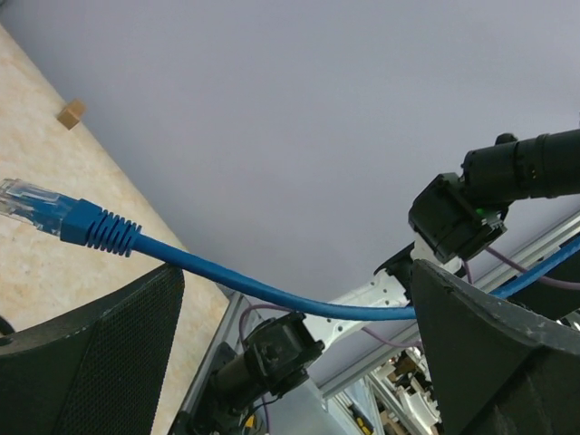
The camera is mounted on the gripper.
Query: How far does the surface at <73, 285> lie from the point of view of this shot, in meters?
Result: 0.44 m.
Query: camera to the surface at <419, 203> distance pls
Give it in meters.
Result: 0.43 m.
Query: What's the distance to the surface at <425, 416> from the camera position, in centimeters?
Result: 135 cm.
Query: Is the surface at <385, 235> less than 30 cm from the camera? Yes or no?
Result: No.
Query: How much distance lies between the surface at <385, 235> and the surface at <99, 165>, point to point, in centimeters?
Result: 55 cm.
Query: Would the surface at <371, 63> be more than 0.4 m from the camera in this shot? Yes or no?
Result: Yes.
